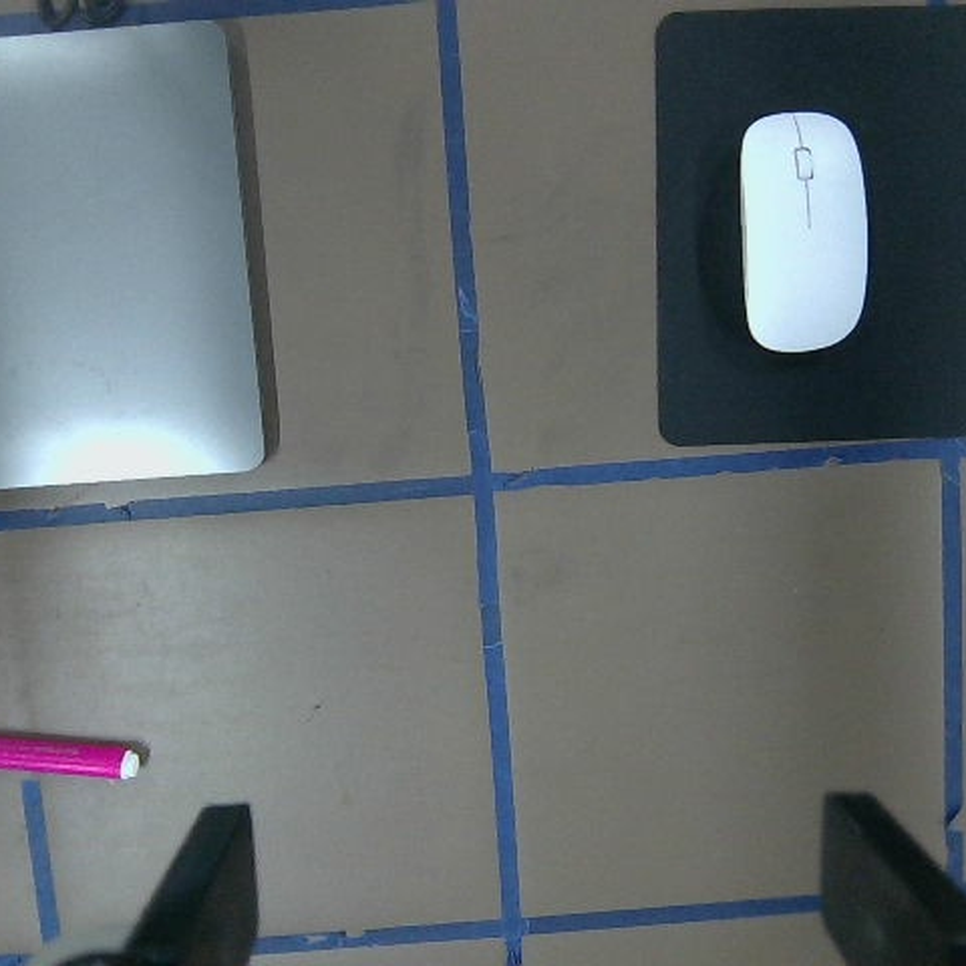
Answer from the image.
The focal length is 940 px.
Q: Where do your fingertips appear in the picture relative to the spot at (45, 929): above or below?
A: above
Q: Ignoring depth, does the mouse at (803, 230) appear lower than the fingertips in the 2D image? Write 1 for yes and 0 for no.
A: 0
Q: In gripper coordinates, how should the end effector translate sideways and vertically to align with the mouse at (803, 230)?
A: right: 14.6 centimeters; up: 14.4 centimeters
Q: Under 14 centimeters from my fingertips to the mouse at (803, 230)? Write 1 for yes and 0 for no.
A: 0
